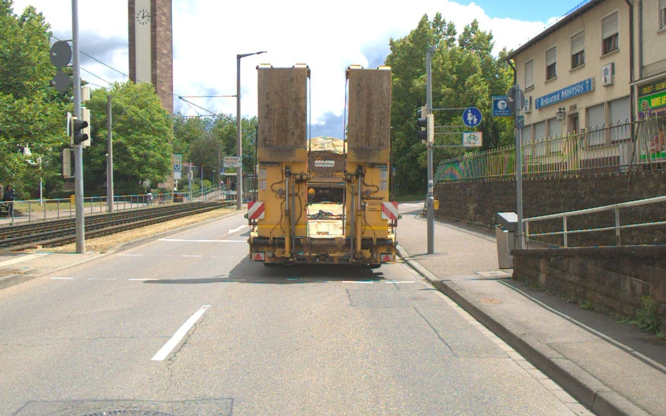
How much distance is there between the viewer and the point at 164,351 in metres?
6.79

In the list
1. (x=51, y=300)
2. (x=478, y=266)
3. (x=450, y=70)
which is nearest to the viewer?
(x=51, y=300)

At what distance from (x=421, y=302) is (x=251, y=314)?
2.43 m

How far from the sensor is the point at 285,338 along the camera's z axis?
743 cm

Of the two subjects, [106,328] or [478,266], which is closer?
[106,328]

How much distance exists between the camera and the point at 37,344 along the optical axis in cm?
713

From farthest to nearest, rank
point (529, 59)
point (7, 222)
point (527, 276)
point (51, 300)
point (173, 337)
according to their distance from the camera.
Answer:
point (529, 59) > point (7, 222) > point (527, 276) > point (51, 300) > point (173, 337)

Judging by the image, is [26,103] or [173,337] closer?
[173,337]

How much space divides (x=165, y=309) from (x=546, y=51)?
92.7 ft

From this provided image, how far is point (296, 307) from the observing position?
9225 mm

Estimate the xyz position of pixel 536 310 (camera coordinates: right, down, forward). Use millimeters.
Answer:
(2348, 1125, 8423)

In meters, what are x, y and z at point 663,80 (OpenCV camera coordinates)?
(10.08, -3.72, 22.22)

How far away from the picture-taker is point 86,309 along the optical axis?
9.04 meters

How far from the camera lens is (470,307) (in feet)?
30.6

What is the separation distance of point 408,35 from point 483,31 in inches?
286

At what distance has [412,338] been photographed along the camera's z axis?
7474 mm

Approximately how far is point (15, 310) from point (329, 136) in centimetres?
1528

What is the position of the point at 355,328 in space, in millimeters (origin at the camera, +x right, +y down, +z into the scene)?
(246, 1267, 8015)

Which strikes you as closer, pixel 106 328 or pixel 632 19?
pixel 106 328

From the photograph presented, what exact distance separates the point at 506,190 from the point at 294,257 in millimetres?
10992

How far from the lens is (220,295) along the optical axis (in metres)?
10.3

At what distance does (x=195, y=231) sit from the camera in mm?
24911

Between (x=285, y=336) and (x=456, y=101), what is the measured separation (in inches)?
2013
